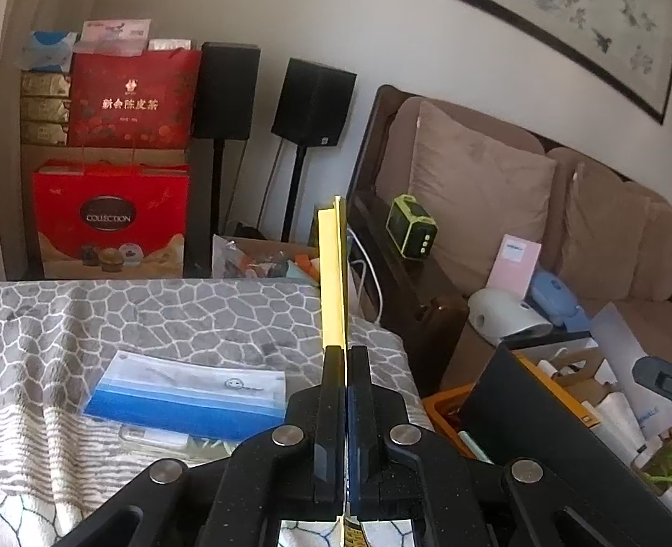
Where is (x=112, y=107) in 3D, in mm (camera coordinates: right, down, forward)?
(-449, -326, 633)

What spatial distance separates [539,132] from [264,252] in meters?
1.182

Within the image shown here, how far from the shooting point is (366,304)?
85.3 cm

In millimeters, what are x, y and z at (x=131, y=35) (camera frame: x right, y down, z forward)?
(-411, -468, 591)

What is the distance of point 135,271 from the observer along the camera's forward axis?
2.395 ft

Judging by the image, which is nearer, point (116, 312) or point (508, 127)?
point (116, 312)

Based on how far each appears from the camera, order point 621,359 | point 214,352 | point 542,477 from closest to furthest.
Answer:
1. point 542,477
2. point 621,359
3. point 214,352

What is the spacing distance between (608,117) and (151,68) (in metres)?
1.795

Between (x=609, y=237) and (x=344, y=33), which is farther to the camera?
(x=609, y=237)

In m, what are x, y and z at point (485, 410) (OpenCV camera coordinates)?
(0.169, 0.157, 0.403)

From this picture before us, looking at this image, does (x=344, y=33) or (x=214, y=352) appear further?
(x=344, y=33)

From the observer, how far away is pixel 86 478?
21.6 centimetres

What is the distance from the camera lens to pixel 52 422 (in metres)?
0.234

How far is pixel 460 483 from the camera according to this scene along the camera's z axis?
0.063 metres

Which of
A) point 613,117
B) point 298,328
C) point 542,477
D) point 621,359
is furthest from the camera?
point 613,117

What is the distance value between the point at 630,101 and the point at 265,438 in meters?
2.088

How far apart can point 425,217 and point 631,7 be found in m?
1.689

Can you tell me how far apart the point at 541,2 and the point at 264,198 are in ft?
4.188

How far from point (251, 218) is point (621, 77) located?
5.716 ft

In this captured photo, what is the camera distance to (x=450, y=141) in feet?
3.313

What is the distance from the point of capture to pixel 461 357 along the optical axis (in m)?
0.782

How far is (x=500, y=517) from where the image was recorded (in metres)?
0.063

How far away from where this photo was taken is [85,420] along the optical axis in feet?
0.856
